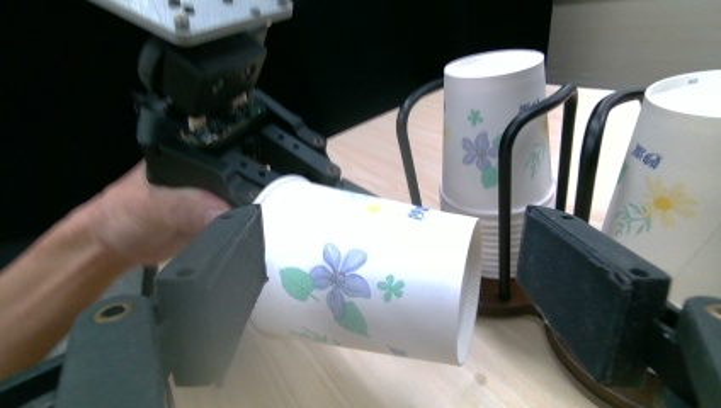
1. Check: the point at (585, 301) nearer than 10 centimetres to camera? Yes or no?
yes
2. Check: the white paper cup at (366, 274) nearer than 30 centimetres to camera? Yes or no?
yes
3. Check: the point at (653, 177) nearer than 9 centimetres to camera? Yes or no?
no
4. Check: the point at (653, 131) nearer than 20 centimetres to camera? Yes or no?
yes
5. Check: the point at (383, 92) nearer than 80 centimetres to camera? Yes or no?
no
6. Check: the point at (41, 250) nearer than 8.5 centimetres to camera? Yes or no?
no
